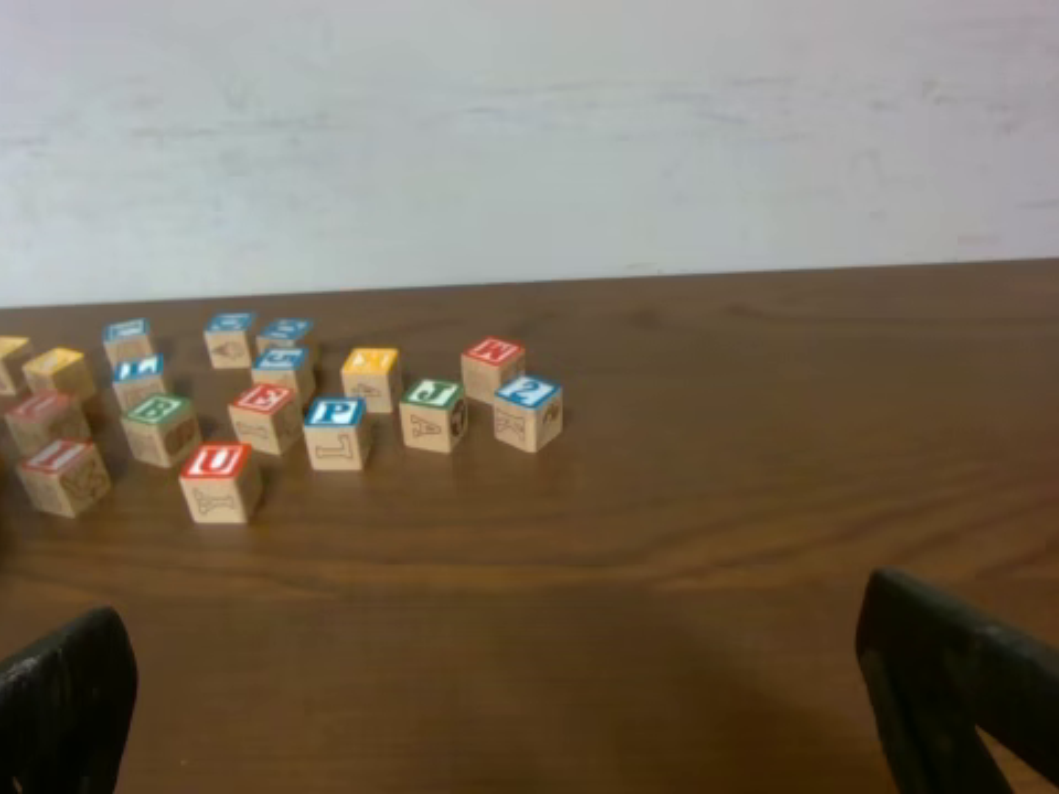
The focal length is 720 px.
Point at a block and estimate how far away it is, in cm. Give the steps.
Pixel: (219, 477)
Endpoints: (182, 484), (261, 484)
Span in pixels = 261 - 182 = 79 px
Real span ≈ 3.9 cm
Distance = focal length × real span / span in pixels = 720 × 3.9 / 79 = 35.5 cm
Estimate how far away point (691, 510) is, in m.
0.361
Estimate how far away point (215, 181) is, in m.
0.585
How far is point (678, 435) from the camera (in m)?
0.415
